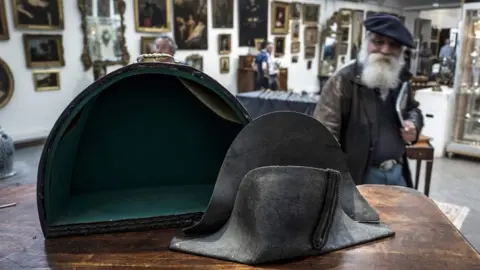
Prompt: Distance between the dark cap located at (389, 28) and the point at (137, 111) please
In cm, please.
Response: It comes to 156.0 centimetres.

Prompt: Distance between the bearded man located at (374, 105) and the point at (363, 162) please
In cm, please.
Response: It comes to 32.2 centimetres.

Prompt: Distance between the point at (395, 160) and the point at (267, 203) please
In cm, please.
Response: It comes to 169.8 centimetres.

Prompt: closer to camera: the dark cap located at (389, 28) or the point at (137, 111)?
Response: the point at (137, 111)

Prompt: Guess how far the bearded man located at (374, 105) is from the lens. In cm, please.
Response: 346.7 centimetres from the camera.

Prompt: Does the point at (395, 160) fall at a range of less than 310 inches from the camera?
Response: yes

